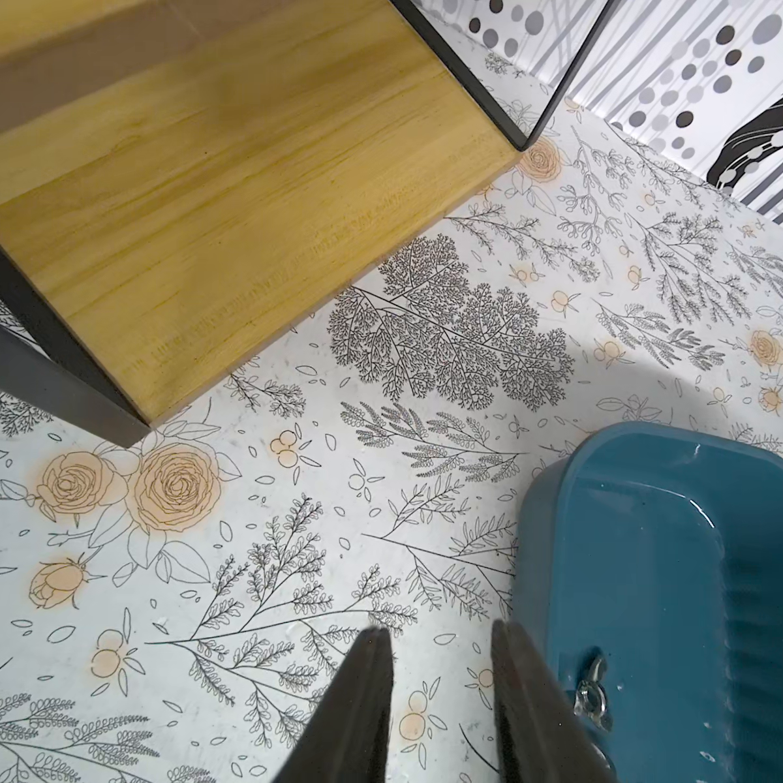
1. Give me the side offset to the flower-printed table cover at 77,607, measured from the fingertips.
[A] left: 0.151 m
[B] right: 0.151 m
[A] left: 0.151 m
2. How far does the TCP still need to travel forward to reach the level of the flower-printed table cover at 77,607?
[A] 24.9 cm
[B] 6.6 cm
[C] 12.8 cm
[B] 6.6 cm
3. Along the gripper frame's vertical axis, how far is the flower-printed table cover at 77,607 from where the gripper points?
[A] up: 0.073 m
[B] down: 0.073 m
[B] down: 0.073 m
